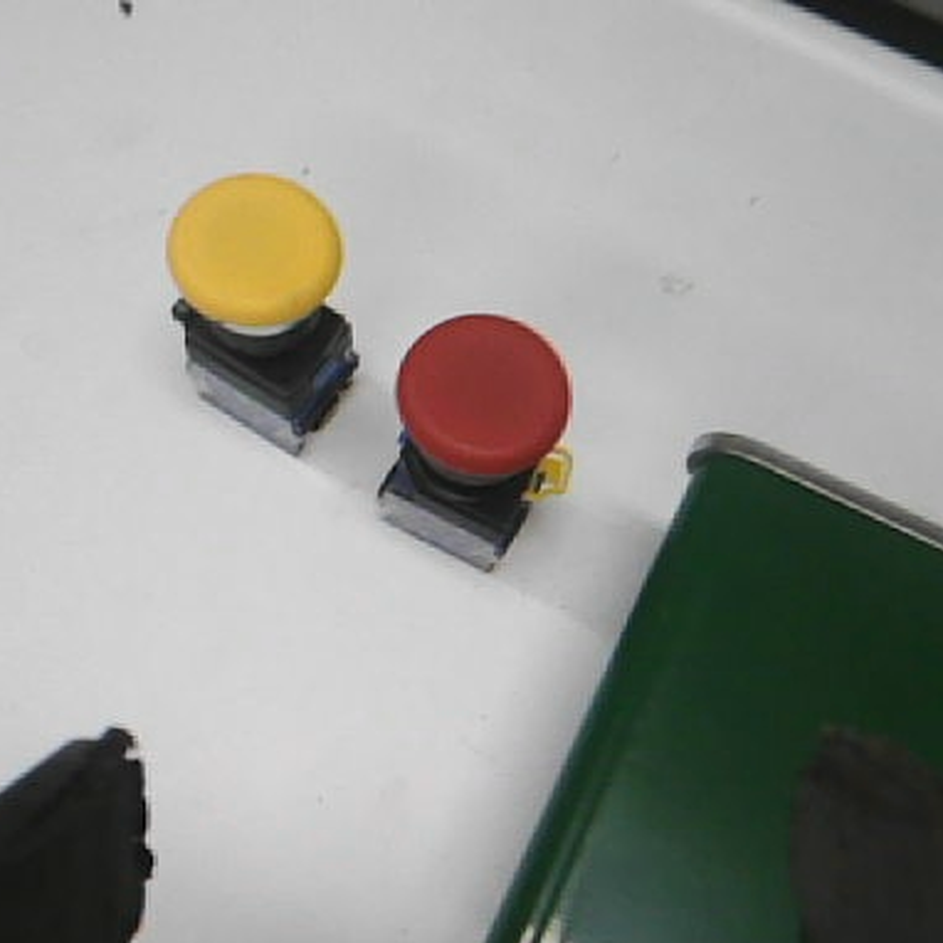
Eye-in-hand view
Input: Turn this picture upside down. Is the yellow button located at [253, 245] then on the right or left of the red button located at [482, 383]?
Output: right
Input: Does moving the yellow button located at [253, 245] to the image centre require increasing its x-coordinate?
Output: yes
